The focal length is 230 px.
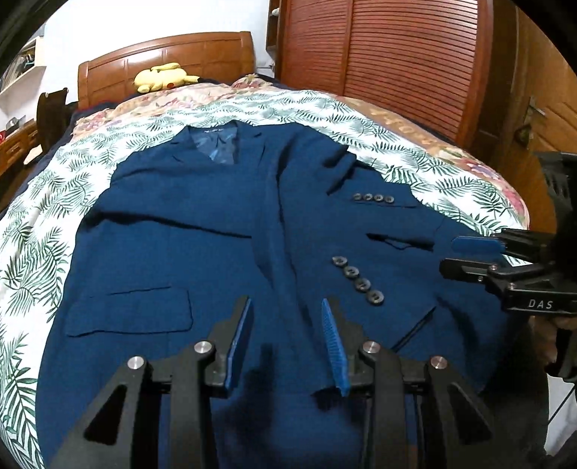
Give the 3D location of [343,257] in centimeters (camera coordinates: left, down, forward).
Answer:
(-4.6, 2.0, 19.0)

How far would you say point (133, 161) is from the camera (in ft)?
1.194

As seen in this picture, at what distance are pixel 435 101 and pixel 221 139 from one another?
2.533 ft

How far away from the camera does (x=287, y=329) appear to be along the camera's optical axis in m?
0.146

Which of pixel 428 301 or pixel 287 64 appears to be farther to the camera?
pixel 287 64

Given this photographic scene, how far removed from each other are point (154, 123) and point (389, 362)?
0.835 m

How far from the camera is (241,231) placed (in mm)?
227

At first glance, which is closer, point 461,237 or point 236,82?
point 461,237

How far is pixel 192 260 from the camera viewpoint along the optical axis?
0.635ft

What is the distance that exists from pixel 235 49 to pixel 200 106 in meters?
1.056

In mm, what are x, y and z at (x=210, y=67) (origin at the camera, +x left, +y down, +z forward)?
(605, -1311, 1377)

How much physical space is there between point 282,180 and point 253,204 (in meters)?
0.075

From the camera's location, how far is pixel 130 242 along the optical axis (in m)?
0.208

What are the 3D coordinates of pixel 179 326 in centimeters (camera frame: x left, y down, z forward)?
(7.8, 6.5, 14.2)

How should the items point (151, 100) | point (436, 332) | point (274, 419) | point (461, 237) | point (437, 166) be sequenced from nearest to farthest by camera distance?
point (274, 419), point (436, 332), point (461, 237), point (437, 166), point (151, 100)

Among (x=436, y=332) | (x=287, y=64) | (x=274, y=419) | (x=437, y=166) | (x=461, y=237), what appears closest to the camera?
(x=274, y=419)

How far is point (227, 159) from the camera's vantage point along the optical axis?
382mm

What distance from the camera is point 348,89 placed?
0.982 metres

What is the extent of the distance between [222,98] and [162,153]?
794 millimetres

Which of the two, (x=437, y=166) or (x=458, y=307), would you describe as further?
(x=437, y=166)

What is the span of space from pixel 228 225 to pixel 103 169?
0.404 meters

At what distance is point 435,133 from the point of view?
60.5 cm

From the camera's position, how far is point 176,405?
0.045 m
